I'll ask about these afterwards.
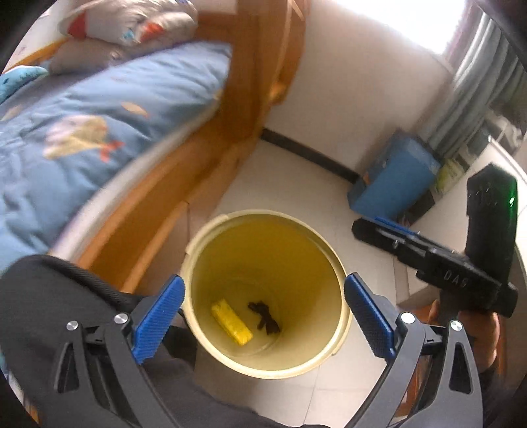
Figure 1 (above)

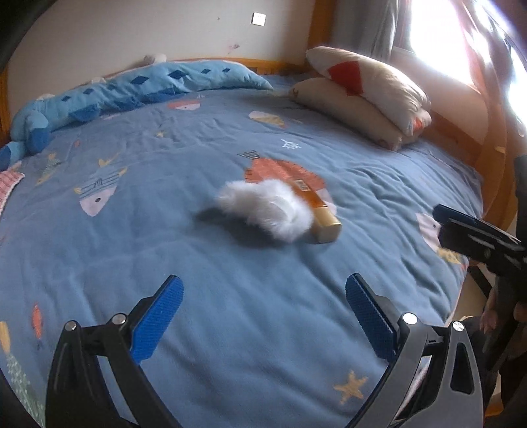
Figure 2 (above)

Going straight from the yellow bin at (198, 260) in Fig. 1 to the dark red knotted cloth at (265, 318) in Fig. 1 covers 297 mm.
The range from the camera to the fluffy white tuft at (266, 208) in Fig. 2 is 222 mm.
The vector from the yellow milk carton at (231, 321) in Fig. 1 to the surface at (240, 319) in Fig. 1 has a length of 40 mm.
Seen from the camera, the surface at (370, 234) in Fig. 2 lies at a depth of 269 mm.
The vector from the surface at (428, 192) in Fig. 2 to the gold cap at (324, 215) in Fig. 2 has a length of 378 mm.
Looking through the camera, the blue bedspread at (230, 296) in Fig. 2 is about 183 mm away.
